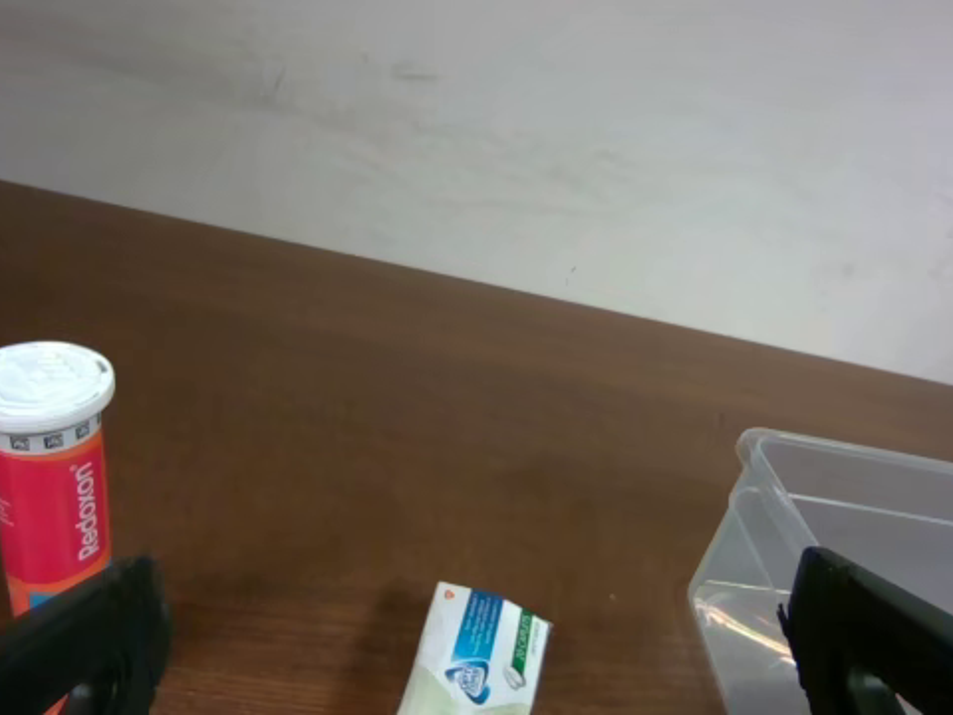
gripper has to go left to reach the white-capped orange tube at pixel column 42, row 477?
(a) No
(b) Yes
b
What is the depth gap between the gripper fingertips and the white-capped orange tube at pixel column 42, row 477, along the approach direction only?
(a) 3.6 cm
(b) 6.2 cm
b
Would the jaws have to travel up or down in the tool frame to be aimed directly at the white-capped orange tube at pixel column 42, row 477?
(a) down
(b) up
a
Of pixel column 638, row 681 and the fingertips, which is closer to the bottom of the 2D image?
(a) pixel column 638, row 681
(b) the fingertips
a
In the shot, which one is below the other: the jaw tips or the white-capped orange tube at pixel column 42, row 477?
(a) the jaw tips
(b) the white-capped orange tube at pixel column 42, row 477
a
